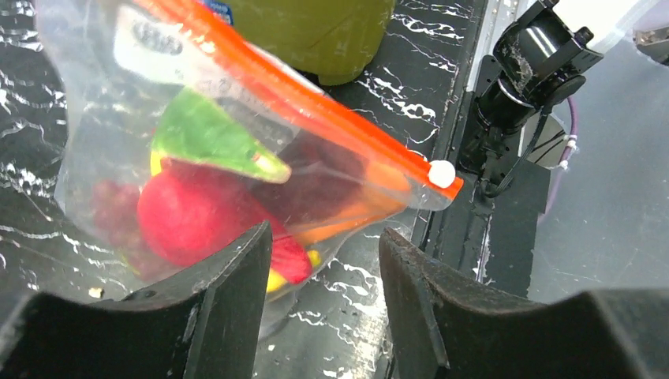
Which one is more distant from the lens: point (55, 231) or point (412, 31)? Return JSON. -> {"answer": "point (412, 31)"}
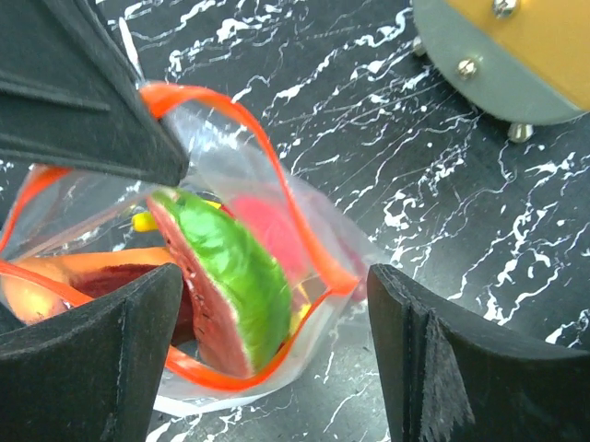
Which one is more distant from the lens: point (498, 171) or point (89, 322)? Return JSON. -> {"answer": "point (498, 171)"}
